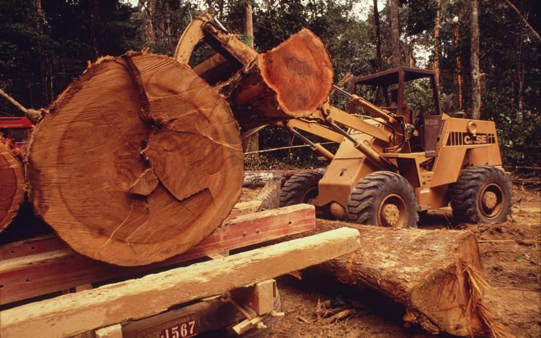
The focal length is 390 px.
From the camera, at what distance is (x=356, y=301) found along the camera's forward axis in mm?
3666

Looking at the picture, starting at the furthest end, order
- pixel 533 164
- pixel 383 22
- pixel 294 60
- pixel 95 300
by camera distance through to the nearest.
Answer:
1. pixel 383 22
2. pixel 533 164
3. pixel 294 60
4. pixel 95 300

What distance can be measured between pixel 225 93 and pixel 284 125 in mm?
2285

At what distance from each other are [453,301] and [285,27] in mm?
12663

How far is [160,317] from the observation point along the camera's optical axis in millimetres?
2172

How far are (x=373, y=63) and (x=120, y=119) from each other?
49.7 feet

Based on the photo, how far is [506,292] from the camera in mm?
3951

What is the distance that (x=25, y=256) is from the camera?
2.09 meters

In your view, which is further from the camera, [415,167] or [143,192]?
[415,167]

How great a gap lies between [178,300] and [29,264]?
32.4 inches

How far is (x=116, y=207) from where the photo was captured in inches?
77.4

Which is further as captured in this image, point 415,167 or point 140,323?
point 415,167

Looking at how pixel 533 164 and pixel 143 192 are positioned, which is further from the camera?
pixel 533 164

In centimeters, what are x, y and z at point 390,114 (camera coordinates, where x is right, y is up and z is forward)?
(183, 83, 592)

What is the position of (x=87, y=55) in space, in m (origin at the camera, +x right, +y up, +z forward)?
(-6.75, 4.17, 14.29)

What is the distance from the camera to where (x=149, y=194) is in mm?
2041

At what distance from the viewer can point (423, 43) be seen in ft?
99.9

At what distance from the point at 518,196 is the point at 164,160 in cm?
1056

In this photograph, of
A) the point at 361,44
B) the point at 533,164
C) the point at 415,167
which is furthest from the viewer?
the point at 361,44

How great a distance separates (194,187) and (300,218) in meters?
1.00

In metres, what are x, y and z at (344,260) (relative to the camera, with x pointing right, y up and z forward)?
(0.63, -0.78, 3.31)

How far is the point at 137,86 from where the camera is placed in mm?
1936

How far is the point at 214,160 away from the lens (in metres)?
2.23
